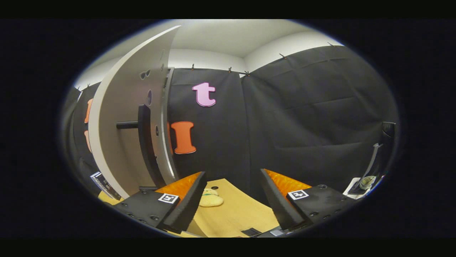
Could you work out the distance between the wooden tabletop at pixel 235,211 and the point at 230,191? 8.2 in
Estimate the camera's range to the wooden tabletop at pixel 235,211. 19.8 in
Which one is deeper in the image, the point at 230,209 or the point at 289,120? the point at 289,120
In terms of depth, which comes first from the camera: the point at 224,147 or the point at 197,215? the point at 197,215
Compute the norm of the vector from the point at 289,120 to the point at 230,209. 29.6 in
Please tell me the depth of the point at 295,66 as seen from the camera. 24.5 in
